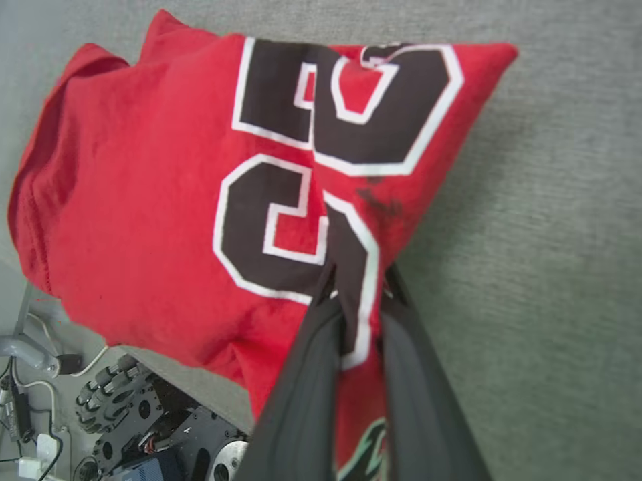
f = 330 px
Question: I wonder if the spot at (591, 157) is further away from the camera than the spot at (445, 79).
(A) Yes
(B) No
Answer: (A) Yes

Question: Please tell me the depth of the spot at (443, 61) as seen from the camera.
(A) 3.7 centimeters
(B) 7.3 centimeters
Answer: (B) 7.3 centimeters

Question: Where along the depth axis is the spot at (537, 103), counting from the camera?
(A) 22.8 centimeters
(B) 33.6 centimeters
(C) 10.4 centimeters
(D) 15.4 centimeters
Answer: (C) 10.4 centimeters

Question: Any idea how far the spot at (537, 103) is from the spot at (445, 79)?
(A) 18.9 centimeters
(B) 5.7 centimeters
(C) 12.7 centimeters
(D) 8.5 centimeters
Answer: (B) 5.7 centimeters

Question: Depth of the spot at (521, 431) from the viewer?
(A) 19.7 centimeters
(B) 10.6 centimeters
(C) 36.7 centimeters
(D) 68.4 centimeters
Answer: (B) 10.6 centimeters

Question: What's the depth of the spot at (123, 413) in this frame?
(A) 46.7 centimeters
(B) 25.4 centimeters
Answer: (A) 46.7 centimeters

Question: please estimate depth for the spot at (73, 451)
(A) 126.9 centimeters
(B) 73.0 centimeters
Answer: (B) 73.0 centimeters

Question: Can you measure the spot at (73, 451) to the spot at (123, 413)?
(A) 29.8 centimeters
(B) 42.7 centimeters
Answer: (B) 42.7 centimeters

